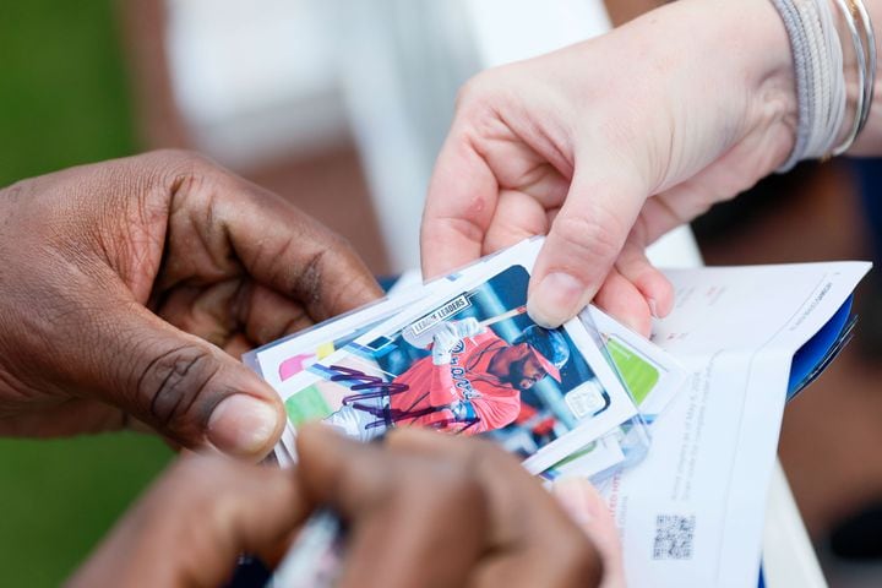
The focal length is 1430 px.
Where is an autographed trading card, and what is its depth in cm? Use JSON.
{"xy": [471, 375], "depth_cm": 34.2}
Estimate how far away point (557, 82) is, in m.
0.378
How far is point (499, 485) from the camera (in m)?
0.256
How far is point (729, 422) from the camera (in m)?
0.321
